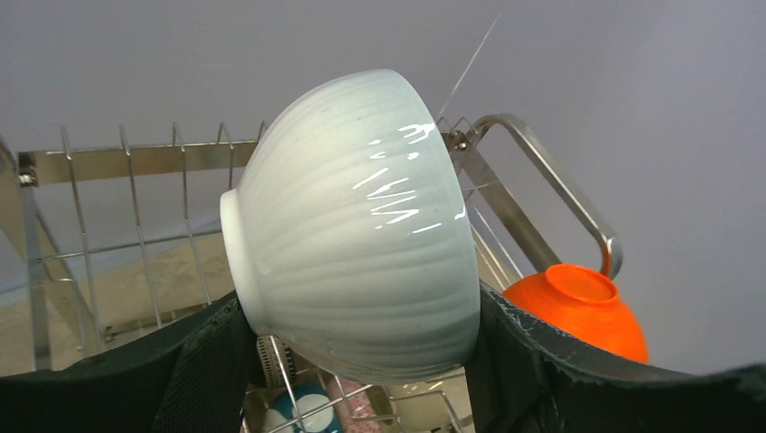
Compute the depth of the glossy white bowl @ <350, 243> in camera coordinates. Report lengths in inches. Maybe 3.9 in.
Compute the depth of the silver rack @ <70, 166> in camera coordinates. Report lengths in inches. Maybe 9.1 in.
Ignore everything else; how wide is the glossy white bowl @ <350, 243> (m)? Around 0.068 m, I'd say.
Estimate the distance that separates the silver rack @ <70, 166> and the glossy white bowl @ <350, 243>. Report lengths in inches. Around 9.0 in.
